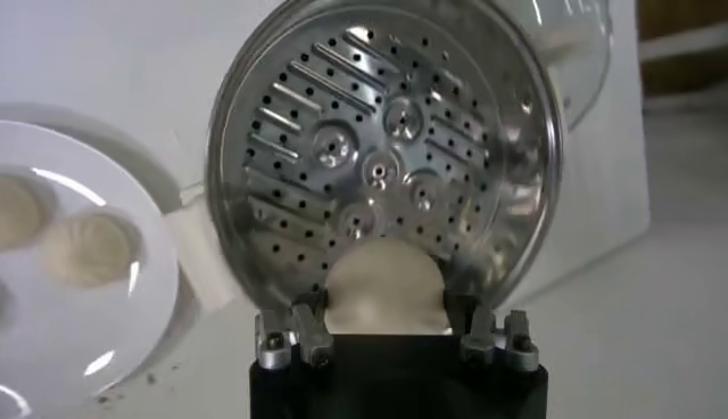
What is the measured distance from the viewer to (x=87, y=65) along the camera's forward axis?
38.4 cm

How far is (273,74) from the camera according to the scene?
305 millimetres

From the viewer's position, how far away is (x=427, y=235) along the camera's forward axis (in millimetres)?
376

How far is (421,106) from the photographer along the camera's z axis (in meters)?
0.353

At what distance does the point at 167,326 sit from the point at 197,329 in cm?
3.4

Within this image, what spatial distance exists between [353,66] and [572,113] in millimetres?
423

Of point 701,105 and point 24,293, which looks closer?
point 24,293

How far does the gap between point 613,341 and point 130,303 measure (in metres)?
0.615

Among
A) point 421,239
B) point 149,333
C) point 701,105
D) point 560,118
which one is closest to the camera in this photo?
point 560,118

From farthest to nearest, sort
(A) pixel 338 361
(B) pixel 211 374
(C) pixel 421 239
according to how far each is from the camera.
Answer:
(B) pixel 211 374
(C) pixel 421 239
(A) pixel 338 361

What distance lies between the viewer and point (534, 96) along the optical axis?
323 mm

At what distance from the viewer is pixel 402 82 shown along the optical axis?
34.3 cm

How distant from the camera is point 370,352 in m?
0.153

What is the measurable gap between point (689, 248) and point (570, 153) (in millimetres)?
269

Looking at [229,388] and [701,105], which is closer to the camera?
[229,388]

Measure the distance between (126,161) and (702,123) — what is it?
1.375 m

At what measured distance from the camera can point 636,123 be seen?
63.4 cm

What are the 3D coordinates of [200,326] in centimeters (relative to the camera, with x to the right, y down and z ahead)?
(-21.2, 14.6, 47.0)

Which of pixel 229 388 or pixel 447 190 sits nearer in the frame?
pixel 447 190

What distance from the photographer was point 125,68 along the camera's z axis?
0.395 metres

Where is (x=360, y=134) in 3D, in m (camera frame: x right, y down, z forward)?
(-0.007, -0.069, 0.339)

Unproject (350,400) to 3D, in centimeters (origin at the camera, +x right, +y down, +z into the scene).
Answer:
(-0.6, 6.4, 12.5)

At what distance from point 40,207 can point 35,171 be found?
3.8cm
